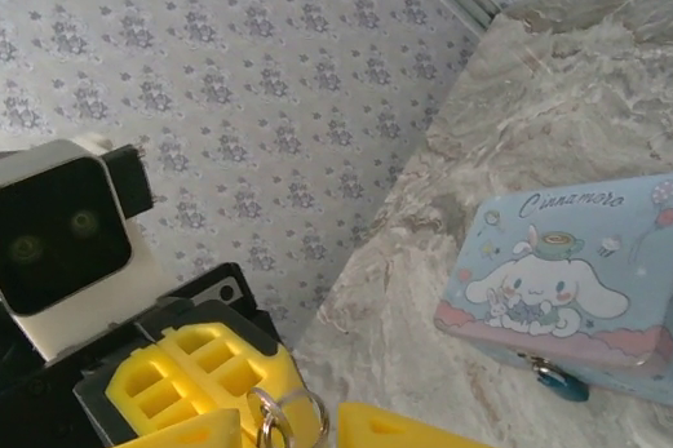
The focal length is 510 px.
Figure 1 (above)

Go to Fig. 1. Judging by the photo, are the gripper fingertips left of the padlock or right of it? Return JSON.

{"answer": "left"}

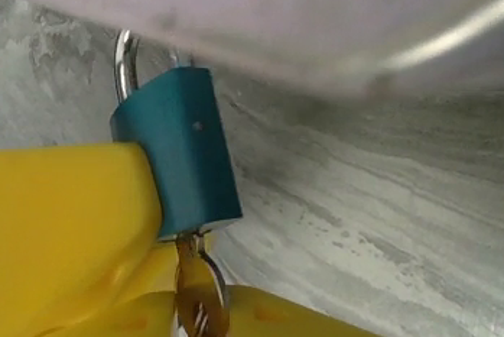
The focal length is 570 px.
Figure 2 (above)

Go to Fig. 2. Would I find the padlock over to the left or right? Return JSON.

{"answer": "left"}

